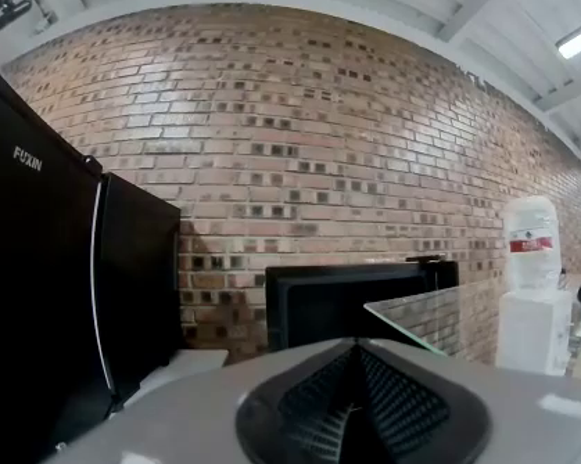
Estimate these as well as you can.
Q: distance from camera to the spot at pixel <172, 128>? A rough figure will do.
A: 781 mm or so.
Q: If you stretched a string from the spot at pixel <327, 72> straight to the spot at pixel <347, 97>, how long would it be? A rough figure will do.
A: The distance is about 166 mm.
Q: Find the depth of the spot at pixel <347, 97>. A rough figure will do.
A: Somewhere near 851 mm.
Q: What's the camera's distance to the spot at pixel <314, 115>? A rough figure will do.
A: It's 827 mm away.
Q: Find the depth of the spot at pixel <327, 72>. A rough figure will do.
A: About 860 mm.
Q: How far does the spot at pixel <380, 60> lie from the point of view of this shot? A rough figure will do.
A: Estimated at 903 mm.
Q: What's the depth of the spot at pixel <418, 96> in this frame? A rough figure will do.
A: Approximately 895 mm.
